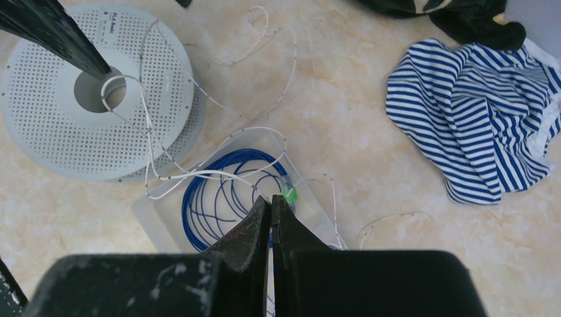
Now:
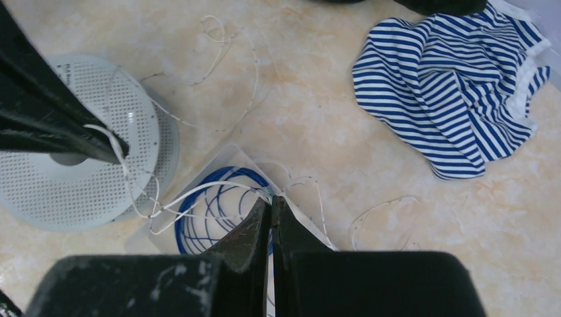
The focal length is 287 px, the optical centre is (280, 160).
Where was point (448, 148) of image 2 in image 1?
[468, 171]
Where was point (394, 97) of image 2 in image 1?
[425, 112]
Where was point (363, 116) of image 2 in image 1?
[389, 126]
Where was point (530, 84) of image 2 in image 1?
[552, 127]
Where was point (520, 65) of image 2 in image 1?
[545, 106]
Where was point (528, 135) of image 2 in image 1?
[545, 173]
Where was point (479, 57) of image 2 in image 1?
[509, 90]
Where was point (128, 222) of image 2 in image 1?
[134, 186]
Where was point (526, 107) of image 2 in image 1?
[545, 148]
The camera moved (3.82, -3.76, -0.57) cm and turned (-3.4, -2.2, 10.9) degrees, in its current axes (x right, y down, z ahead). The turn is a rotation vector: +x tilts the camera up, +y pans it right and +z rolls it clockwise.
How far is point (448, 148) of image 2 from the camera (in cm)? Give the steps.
Same point in image 1: (468, 171)
Lens distortion: small
Corrected for the turn = (468, 171) rotated by (3.4, 2.2, -10.9) degrees = (482, 116)
Parallax in x = 482 − 448 = 34 px
Pixels from centre = 482 − 280 = 202 px
Depth = (focal length × move right − pixels from centre × move ahead) / parallax = (287 × 3.82 − 202 × (-0.57)) / 34 = (1096.34 − (-115.14)) / 34 = 1211.48 / 34 = 35.6 cm
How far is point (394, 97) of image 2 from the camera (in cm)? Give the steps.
Same point in image 1: (425, 112)
Lens distortion: small
Corrected for the turn = (425, 112) rotated by (3.4, 2.2, -10.9) degrees = (427, 65)
Parallax in x = 427 − 394 = 33 px
Pixels from centre = 427 − 280 = 147 px
Depth = (focal length × move right − pixels from centre × move ahead) / parallax = (287 × 3.82 − 147 × (-0.57)) / 33 = (1096.34 − (-83.79)) / 33 = 1180.13 / 33 = 35.8 cm
